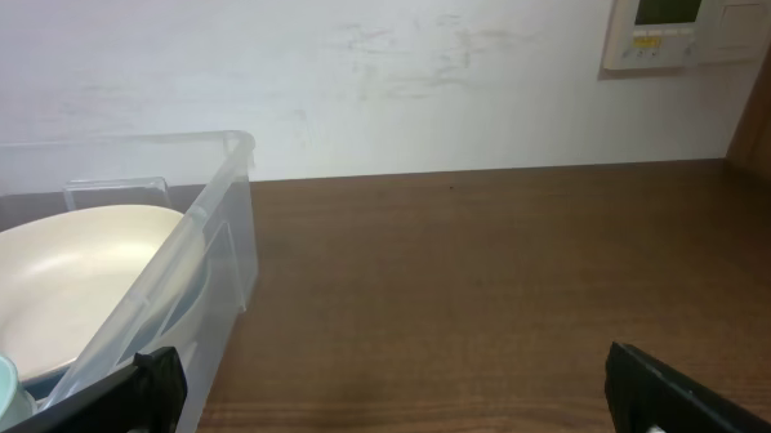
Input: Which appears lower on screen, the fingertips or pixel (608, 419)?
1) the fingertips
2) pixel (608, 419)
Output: 2) pixel (608, 419)
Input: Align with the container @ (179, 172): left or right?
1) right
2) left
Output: 2) left
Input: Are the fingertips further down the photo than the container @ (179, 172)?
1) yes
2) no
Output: 1) yes
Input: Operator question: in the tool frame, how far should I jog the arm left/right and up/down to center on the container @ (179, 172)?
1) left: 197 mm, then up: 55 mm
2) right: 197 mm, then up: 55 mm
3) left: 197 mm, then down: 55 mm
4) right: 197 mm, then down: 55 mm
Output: 3) left: 197 mm, then down: 55 mm
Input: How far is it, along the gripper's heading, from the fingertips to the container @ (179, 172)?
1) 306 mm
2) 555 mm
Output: 1) 306 mm
